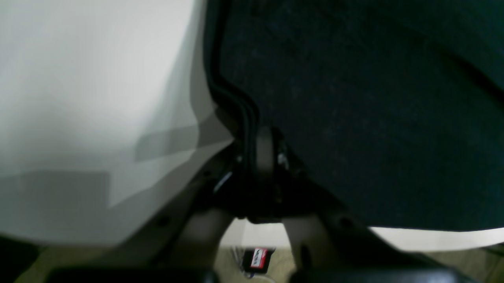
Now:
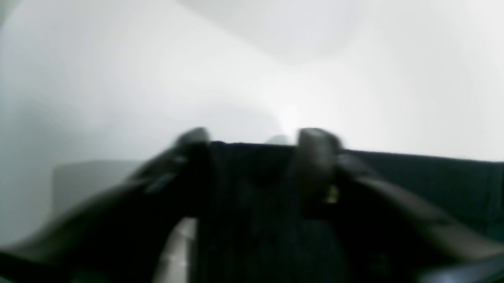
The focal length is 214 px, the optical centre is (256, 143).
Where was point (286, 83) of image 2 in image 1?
out of view
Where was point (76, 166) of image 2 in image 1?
out of view
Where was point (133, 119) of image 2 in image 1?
out of view
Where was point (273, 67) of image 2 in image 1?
out of view
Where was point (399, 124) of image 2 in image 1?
out of view
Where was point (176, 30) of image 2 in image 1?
out of view
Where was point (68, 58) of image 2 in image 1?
out of view
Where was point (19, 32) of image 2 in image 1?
out of view
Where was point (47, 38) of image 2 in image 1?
out of view
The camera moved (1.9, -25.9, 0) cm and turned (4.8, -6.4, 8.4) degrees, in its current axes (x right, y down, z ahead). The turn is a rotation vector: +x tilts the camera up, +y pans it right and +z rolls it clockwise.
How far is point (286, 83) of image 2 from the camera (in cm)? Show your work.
In image 1: out of view, so can't triangulate
Estimated depth ≈ 12.2 cm
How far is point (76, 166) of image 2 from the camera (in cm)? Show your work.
In image 1: out of view, so can't triangulate
Estimated depth ≈ 10.9 cm
